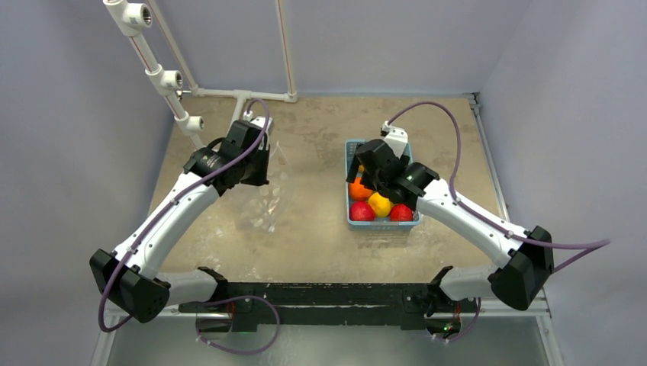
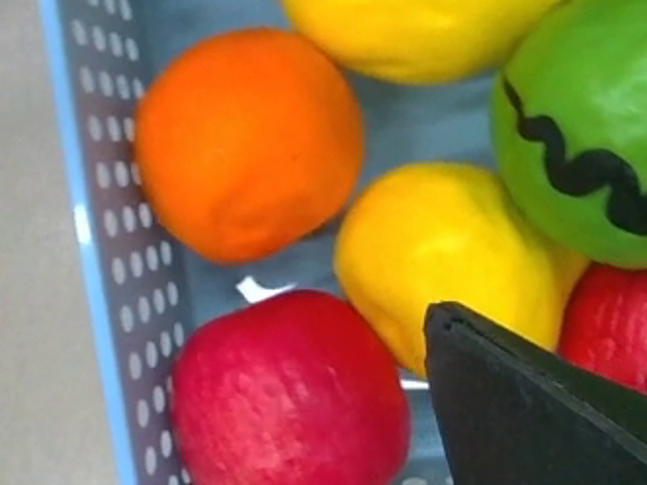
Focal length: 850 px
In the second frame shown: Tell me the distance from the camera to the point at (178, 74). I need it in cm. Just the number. 25.6
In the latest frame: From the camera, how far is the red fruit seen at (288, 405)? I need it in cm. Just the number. 25.0
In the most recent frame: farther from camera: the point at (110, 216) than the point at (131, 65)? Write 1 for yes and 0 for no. 0
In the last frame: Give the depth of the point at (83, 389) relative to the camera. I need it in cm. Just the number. 33.3
